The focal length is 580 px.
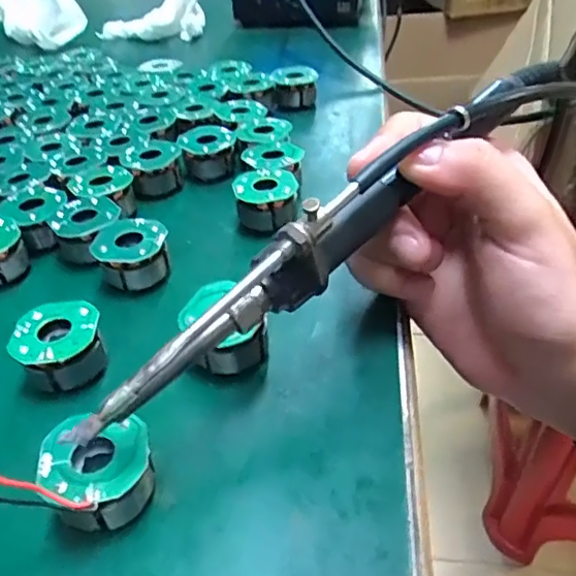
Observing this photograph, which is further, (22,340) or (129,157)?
(129,157)

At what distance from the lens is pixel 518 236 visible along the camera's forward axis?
6.86 inches

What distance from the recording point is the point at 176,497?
175mm

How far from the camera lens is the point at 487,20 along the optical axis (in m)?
1.619

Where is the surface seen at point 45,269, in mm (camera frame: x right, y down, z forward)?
(-112, -8, 267)

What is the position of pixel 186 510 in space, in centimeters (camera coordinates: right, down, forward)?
(-3.0, 6.6, 17.2)

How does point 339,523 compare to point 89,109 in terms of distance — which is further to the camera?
point 89,109

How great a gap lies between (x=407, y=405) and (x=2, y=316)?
17.2 centimetres

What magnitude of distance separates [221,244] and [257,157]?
0.180 ft

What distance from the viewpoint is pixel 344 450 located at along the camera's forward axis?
0.181m

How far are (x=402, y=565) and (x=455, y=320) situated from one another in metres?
0.094

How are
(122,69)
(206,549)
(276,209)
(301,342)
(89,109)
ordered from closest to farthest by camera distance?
(206,549), (301,342), (276,209), (89,109), (122,69)

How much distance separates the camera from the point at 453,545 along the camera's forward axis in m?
0.905

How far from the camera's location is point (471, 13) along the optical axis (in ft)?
5.166

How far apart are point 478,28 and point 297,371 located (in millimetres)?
1699

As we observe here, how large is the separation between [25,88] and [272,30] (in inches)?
9.73

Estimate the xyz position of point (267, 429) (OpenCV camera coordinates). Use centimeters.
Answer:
(-0.7, 4.7, 19.2)

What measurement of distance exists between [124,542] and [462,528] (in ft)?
2.853

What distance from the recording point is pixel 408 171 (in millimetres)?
179

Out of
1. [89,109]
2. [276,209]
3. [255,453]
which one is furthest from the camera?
[89,109]

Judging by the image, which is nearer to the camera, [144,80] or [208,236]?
[208,236]

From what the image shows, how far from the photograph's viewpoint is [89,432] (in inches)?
6.05

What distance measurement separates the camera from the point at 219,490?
0.578 feet
